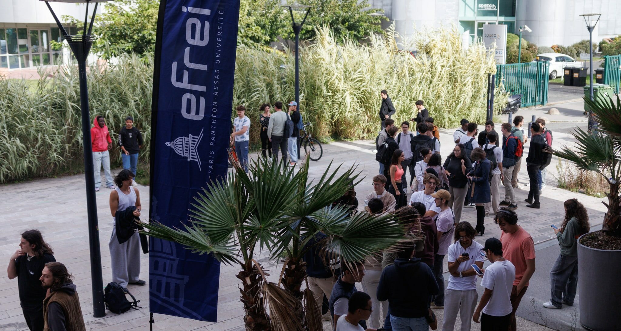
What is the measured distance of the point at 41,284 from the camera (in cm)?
587

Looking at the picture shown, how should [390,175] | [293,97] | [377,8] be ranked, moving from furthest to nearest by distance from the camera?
1. [377,8]
2. [293,97]
3. [390,175]

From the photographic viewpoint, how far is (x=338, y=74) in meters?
19.0

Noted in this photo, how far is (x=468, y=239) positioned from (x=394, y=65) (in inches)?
594

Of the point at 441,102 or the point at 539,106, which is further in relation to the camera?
the point at 539,106

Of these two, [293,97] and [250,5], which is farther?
[250,5]

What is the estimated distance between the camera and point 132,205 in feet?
26.1

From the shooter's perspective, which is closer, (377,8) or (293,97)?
(293,97)

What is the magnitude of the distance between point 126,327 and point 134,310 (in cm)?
52

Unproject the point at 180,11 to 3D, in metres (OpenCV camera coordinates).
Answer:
(-1.29, -1.52, 5.82)

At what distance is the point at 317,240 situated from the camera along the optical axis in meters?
5.84

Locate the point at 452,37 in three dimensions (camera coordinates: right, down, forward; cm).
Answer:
(516, -465, 2138)

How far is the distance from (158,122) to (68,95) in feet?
33.5

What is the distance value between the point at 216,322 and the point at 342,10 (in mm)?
28498

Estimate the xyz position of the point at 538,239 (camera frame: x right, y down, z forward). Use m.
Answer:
(3.93, 1.27, 10.13)

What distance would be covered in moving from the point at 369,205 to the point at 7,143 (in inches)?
423

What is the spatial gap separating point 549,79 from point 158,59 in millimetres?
35769

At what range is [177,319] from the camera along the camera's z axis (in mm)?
7312

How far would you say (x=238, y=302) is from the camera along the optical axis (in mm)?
7805

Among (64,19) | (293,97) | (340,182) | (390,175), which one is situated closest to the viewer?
(340,182)

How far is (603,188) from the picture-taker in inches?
519

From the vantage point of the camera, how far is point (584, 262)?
6879mm

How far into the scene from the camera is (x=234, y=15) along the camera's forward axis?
19.2 ft
